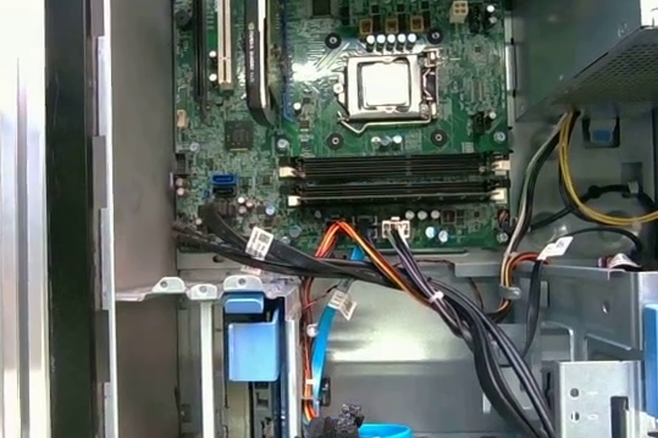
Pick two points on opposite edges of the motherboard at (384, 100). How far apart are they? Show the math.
Actual size ~ 24.3 cm
Endpoints: (175, 100), (504, 100)
Apparent size = 504 - 175 = 329 px
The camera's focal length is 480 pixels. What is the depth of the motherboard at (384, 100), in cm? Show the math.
Distance from the camera = focal length * actual size / apparent size = 480 * 24.3 / 329 = 35.5 cm
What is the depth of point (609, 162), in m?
0.352
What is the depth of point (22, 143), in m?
0.388
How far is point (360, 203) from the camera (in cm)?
34.6
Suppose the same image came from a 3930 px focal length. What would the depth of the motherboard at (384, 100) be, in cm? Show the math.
Distance from the camera = focal length * actual size / apparent size = 3930 * 24.3 / 329 = 290.3 cm
